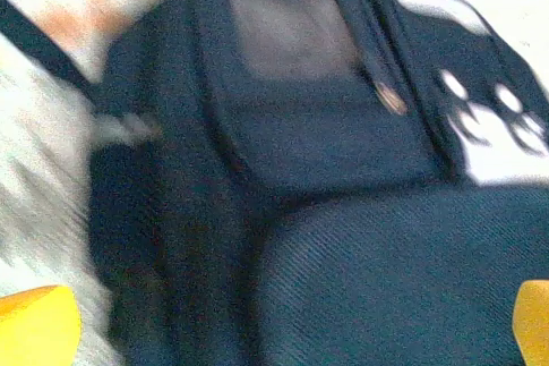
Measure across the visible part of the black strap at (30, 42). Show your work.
Actual size ≈ 2.4 cm
Endpoints: (22, 52), (42, 31)
Size in the image = sqrt((42 - 22)^2 + (52 - 31)^2) = 29 px
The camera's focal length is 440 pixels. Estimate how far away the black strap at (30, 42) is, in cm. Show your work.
Depth = focal length * actual size / size in the image = 440 * 2.4 / 29 = 36.4 cm
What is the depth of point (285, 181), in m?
0.219
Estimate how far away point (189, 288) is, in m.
0.201
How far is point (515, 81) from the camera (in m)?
0.355
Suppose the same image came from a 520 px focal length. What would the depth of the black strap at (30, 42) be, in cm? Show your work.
Depth = focal length * actual size / size in the image = 520 * 2.4 / 29 = 43.0 cm
